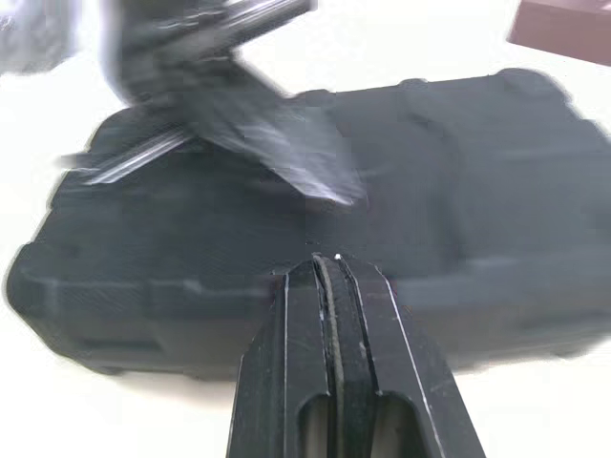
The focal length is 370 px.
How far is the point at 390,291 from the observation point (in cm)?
7.0

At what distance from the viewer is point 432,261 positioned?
10.5 cm

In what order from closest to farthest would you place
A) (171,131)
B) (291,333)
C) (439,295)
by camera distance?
(291,333) → (439,295) → (171,131)

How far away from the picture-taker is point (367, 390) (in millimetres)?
54

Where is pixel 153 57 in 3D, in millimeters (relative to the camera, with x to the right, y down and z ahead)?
(-45, -50, 109)

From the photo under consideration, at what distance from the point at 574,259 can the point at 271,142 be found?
0.330 feet

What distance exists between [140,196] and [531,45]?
0.38m

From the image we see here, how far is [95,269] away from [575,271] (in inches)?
5.85

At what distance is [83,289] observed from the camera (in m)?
0.11

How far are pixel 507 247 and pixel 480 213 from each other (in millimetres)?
14

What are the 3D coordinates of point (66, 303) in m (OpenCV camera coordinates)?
(-0.070, 0.022, 0.109)

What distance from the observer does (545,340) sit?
0.11 m

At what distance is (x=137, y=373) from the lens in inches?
6.55

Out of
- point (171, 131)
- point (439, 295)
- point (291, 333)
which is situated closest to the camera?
point (291, 333)

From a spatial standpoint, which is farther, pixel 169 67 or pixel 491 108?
pixel 491 108

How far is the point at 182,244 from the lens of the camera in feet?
0.38

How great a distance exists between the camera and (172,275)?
0.353 feet

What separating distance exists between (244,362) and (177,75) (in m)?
0.09

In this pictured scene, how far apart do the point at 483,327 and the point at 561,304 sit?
26 mm

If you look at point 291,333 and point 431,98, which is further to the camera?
point 431,98

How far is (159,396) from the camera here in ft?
0.52

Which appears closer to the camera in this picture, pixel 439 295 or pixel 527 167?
pixel 439 295

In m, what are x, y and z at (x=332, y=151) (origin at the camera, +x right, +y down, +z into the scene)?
(0.008, -0.023, 0.109)
